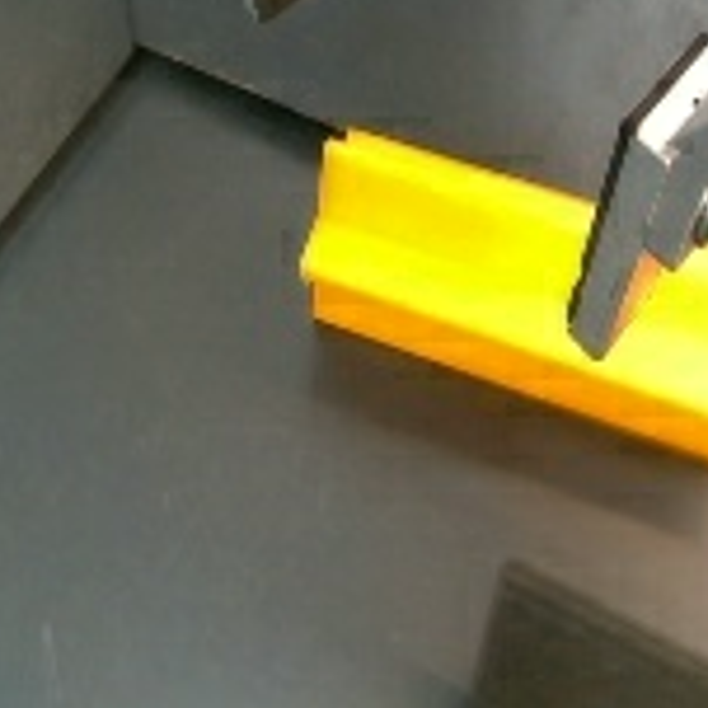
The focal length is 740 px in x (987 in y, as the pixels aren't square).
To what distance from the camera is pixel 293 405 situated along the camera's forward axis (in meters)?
0.26

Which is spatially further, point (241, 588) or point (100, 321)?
point (100, 321)

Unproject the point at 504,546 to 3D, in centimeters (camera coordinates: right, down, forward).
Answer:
(4.7, 4.5, 23.4)

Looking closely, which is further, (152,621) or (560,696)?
(152,621)

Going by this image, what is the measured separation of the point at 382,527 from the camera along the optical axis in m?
0.24

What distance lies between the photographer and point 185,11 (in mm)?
315

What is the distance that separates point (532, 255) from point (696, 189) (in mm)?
124

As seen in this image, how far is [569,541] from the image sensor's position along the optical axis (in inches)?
9.24

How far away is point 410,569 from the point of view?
231mm

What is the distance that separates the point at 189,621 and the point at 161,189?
0.14 metres

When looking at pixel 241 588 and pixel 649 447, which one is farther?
pixel 649 447

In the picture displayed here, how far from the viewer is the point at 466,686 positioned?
0.708ft

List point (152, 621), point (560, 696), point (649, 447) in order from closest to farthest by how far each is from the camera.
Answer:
point (560, 696) → point (152, 621) → point (649, 447)

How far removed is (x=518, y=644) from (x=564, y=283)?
86 millimetres

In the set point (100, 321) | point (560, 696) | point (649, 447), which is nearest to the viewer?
point (560, 696)

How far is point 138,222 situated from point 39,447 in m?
0.08

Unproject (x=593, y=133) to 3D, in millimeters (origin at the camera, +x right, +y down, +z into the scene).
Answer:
(91, -63, 273)

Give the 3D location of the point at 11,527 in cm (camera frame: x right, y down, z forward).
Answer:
(-10.7, 4.0, 23.6)

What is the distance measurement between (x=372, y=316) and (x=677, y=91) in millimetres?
153

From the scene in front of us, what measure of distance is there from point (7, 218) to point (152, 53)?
89 mm

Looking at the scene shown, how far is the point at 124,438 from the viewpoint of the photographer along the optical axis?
0.820ft

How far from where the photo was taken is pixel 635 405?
233mm

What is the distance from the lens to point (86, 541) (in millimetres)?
234
